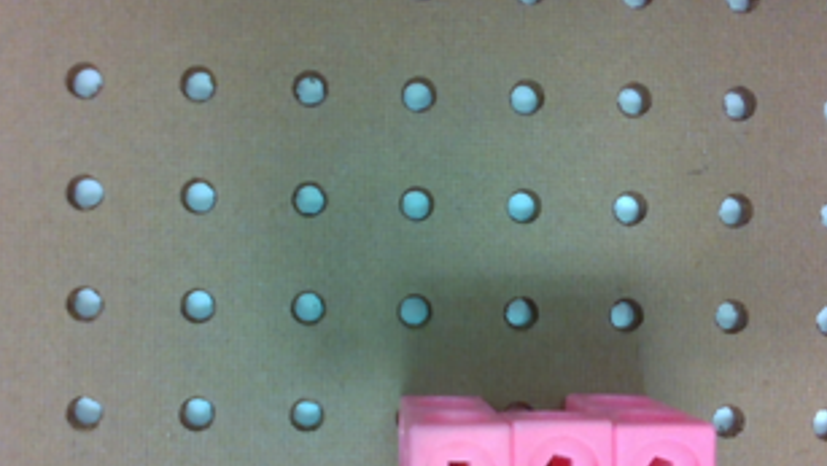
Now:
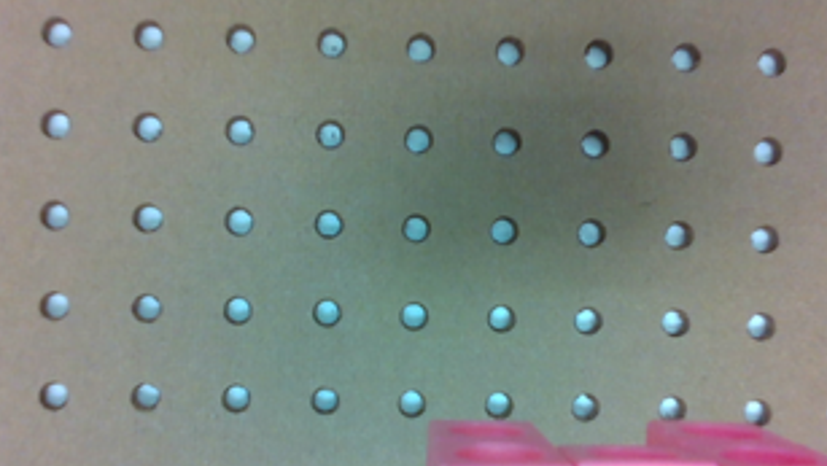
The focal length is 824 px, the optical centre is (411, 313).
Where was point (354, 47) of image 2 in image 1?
out of view
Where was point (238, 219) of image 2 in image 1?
[197, 193]
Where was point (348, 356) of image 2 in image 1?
[335, 361]
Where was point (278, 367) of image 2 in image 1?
[249, 375]
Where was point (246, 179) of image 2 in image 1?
[207, 143]
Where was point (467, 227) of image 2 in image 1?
[478, 202]
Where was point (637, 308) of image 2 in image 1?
[684, 300]
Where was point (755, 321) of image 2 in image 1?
[826, 315]
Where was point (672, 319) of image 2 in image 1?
[726, 312]
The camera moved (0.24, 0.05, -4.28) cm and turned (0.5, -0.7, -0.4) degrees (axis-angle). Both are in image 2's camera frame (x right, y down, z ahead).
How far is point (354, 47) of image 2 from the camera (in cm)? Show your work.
Match in image 1: out of view, so can't triangulate
Estimated depth ≈ 23.4 cm
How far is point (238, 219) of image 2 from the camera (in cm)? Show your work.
Match in image 1: (197, 193)
Lens distortion: small
With the camera's turn undone = (197, 193) rotated by (-0.5, 0.7, 0.4) degrees = (209, 199)
Shift in x = 209 - 238 = -29 px
Pixels from centre = 209 - 411 = -202 px
Depth = (focal length × move right - pixels from centre × move ahead) / shift = (824 × 0.24 - (-202) × (-4.28)) / (-29) = (197.76 - 864.56) / (-29) = -666.8 / (-29) = 23.0 cm
